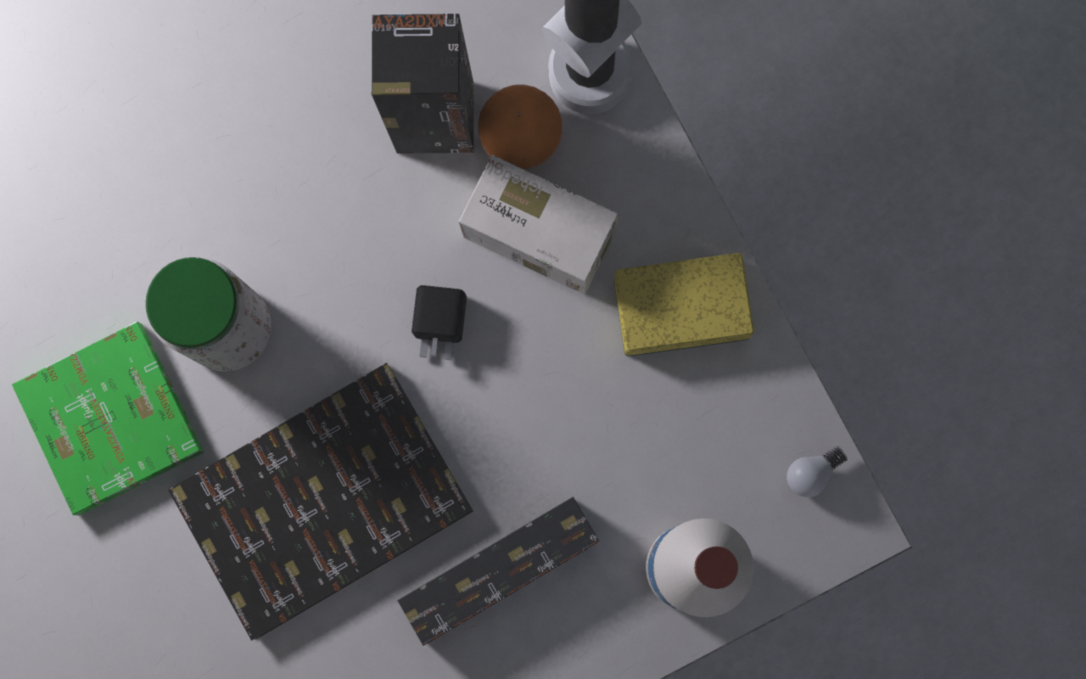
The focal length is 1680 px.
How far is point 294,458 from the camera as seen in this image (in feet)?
4.887

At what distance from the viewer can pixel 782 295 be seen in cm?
217.8

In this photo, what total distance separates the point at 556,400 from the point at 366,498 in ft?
0.623

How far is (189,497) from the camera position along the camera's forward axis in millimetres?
1487

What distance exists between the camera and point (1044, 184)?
86.28 inches

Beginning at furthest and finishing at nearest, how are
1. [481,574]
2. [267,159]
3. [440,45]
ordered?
[267,159] → [481,574] → [440,45]

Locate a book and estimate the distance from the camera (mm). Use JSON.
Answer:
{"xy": [320, 501], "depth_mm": 1484}

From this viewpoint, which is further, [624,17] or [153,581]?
[153,581]

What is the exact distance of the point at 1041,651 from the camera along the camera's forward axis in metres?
2.111

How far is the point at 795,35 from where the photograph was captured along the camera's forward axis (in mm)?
2225

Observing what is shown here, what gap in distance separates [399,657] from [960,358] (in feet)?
3.230

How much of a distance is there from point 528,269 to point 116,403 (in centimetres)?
38.7

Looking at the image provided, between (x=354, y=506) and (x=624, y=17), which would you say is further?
(x=354, y=506)

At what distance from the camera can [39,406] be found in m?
1.498

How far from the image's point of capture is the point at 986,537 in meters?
2.132

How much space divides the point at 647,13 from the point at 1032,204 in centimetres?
56.3

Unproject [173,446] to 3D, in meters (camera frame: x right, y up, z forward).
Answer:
(-0.328, -0.095, 1.491)

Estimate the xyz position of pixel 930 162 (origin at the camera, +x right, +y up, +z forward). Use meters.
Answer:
(0.507, 0.231, 2.198)
